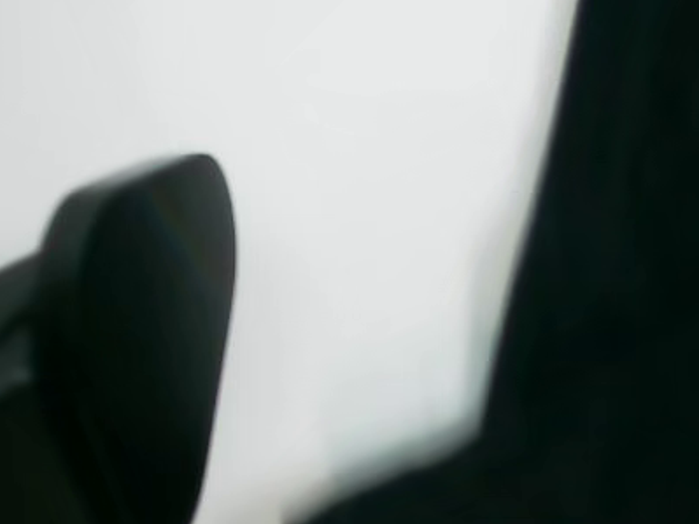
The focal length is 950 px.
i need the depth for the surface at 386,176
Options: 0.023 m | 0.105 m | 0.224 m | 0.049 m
0.224 m

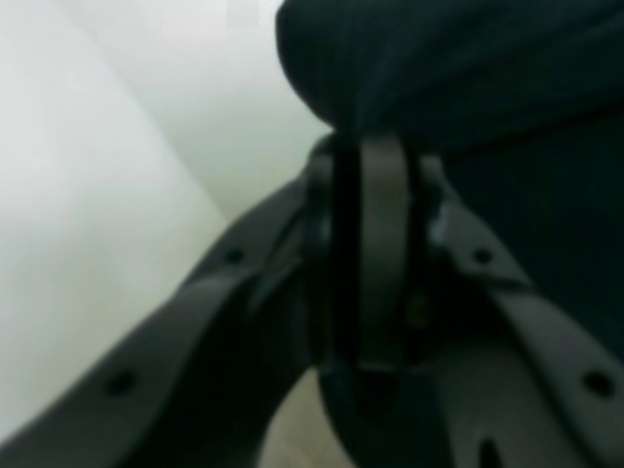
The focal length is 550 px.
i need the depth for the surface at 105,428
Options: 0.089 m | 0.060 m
0.060 m

